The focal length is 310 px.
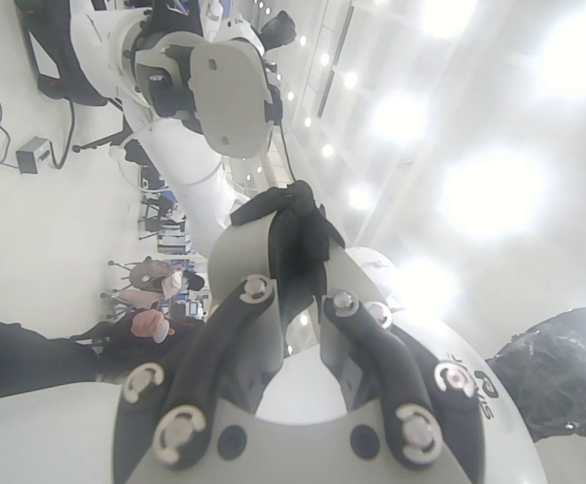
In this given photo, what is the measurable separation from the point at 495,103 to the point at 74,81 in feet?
14.851

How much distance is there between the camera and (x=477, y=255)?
14.169 feet

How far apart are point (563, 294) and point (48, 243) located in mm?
5065

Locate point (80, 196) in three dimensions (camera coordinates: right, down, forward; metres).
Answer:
(-1.795, -0.406, 2.683)

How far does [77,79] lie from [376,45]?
16.698ft

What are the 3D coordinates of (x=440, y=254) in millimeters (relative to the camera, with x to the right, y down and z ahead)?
(2361, 169, 4807)

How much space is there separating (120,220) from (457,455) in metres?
4.627

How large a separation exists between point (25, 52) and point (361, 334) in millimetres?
2380

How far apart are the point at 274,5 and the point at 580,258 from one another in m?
7.694

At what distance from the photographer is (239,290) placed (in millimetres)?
100

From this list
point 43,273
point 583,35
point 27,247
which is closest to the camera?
point 27,247

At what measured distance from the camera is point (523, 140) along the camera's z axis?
3.624 m

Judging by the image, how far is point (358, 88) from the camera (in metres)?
5.648

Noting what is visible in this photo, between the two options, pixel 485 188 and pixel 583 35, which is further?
pixel 485 188

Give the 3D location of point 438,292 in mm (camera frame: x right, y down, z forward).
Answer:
(2379, 789, 4956)

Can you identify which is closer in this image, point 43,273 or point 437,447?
point 437,447

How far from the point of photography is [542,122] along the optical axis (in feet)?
11.294

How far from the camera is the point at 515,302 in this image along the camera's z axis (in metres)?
3.976

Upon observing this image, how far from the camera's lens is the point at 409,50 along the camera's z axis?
4.731 meters

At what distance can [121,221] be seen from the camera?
163.07 inches

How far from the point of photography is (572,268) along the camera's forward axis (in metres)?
3.419

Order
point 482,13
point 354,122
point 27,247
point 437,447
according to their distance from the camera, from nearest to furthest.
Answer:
point 437,447, point 27,247, point 482,13, point 354,122
